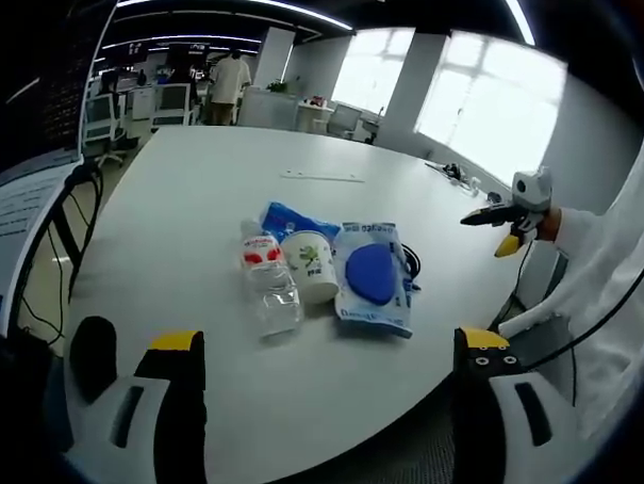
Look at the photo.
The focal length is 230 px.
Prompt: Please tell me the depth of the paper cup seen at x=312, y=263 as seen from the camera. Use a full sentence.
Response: The paper cup seen at x=312, y=263 appears at a camera distance of 0.271 meters.

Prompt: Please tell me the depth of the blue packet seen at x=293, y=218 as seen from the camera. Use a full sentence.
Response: The blue packet seen at x=293, y=218 appears at a camera distance of 0.389 meters.

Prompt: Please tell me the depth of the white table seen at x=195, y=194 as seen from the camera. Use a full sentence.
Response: The white table seen at x=195, y=194 appears at a camera distance of 0.412 meters.

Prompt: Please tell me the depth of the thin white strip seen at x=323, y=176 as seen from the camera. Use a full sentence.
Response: The thin white strip seen at x=323, y=176 appears at a camera distance of 0.662 meters.

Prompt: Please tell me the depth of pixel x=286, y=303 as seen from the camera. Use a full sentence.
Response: Pixel x=286, y=303 appears at a camera distance of 0.240 meters.

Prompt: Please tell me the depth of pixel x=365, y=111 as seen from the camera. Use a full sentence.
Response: Pixel x=365, y=111 appears at a camera distance of 3.342 meters.

